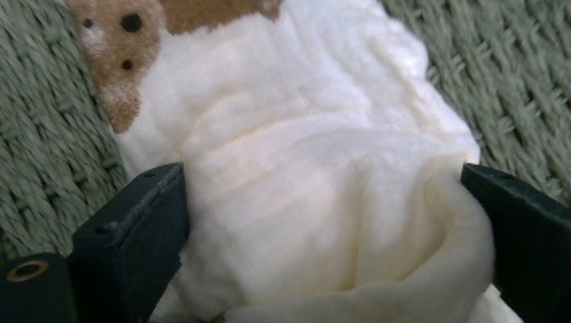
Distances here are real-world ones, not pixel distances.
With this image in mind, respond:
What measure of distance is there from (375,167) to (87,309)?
7.1 centimetres

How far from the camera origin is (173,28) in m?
0.106

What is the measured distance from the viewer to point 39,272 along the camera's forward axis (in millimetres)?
61

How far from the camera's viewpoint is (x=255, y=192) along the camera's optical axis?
9.2cm

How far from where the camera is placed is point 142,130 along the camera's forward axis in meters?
0.097

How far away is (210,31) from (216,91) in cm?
1.8

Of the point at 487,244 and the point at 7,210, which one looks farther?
the point at 7,210

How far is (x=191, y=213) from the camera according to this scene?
9.5cm

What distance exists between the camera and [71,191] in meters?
0.116

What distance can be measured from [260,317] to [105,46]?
0.335 ft

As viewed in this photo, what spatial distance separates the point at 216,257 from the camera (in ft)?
0.297

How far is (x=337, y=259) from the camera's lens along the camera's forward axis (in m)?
0.089

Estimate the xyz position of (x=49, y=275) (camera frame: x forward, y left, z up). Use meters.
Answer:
(0.060, 0.041, -0.020)

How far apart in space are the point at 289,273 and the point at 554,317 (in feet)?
0.180

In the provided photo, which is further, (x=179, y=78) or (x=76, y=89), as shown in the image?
(x=76, y=89)

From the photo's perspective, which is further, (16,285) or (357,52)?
(357,52)

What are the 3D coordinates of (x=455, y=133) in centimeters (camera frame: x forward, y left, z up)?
(9.4, -4.6, 0.8)

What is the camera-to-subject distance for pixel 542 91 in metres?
0.117

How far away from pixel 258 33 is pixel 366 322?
79 millimetres

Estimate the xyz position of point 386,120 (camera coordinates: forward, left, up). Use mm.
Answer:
(95, -27, 11)

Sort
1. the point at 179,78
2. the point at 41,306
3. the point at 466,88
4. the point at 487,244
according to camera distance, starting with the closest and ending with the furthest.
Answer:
the point at 41,306, the point at 487,244, the point at 179,78, the point at 466,88

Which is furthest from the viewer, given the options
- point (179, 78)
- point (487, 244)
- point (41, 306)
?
point (179, 78)

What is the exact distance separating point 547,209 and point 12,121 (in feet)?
0.508
